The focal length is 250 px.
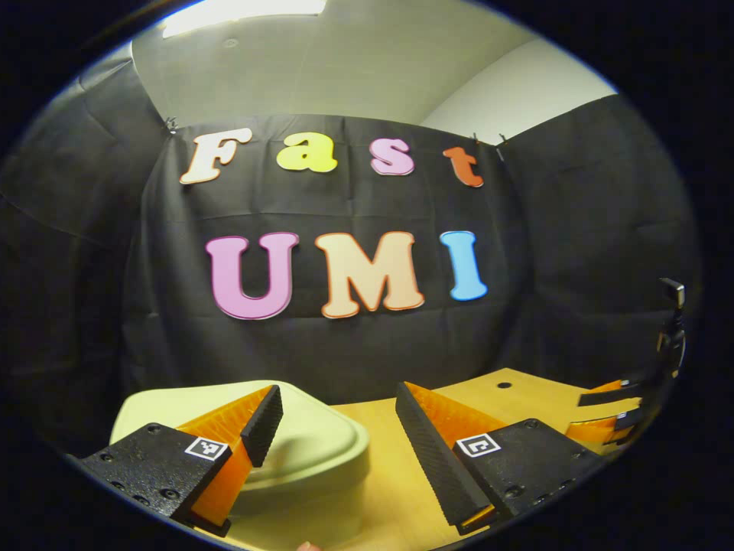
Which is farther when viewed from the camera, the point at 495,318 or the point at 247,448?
the point at 495,318

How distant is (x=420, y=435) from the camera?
0.308 feet

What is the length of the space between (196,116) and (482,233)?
2.461 metres

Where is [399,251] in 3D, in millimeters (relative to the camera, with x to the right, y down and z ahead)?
(107, -89, 784)

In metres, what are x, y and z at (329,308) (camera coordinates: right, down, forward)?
(-0.108, 0.107, 0.687)

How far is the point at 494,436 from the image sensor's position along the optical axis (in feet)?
0.215

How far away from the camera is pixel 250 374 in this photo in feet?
1.958

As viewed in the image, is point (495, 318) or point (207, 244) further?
point (495, 318)

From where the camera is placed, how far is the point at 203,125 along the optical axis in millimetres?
666

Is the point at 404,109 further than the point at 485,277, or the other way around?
the point at 404,109

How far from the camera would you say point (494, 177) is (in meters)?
0.931

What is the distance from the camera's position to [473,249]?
33.35 inches

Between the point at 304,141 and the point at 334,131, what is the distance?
144 mm

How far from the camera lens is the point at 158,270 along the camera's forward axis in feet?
1.797

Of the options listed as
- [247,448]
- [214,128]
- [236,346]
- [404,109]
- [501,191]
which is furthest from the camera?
[404,109]

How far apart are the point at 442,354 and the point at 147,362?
3.256 feet

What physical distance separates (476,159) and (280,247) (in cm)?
98.8

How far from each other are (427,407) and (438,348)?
711 millimetres

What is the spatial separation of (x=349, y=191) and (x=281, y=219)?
0.261 metres

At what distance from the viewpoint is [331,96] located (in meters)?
1.511

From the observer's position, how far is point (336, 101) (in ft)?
5.173

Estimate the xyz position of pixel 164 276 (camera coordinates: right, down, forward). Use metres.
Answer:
(-0.615, 0.002, 0.553)

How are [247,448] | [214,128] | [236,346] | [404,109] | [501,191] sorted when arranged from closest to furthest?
1. [247,448]
2. [236,346]
3. [214,128]
4. [501,191]
5. [404,109]
